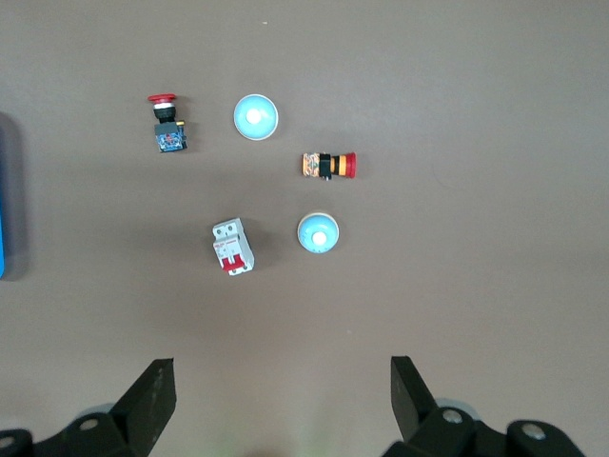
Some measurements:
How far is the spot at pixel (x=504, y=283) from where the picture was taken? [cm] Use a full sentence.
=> In camera coordinates, the spot at pixel (x=504, y=283) has a depth of 61.1cm.
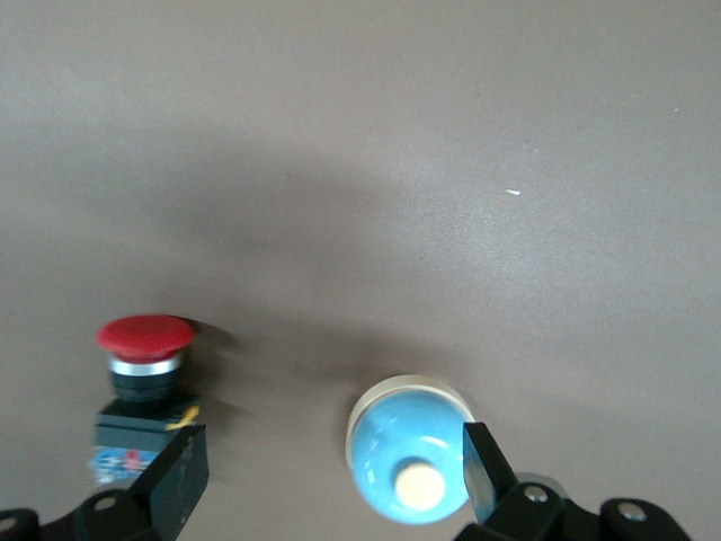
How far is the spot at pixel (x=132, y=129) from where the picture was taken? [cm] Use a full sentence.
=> In camera coordinates, the spot at pixel (x=132, y=129) has a depth of 20.1cm.
